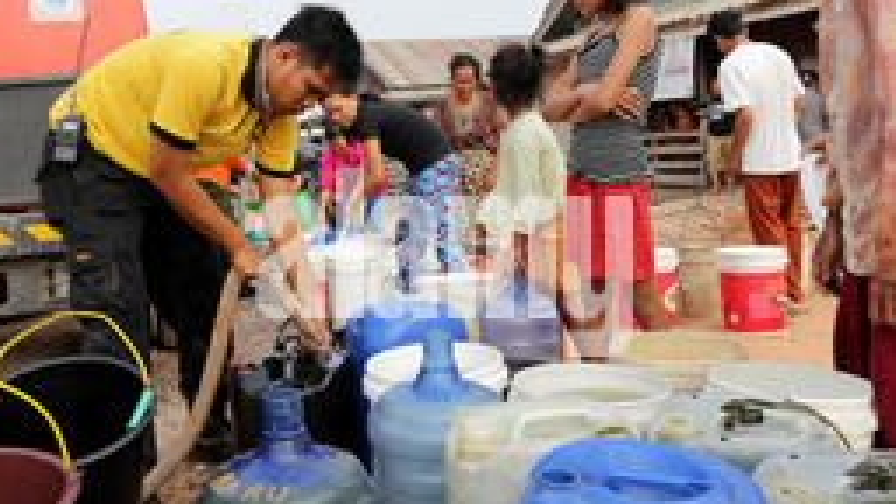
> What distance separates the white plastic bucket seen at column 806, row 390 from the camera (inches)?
Looks like 63.8 in.
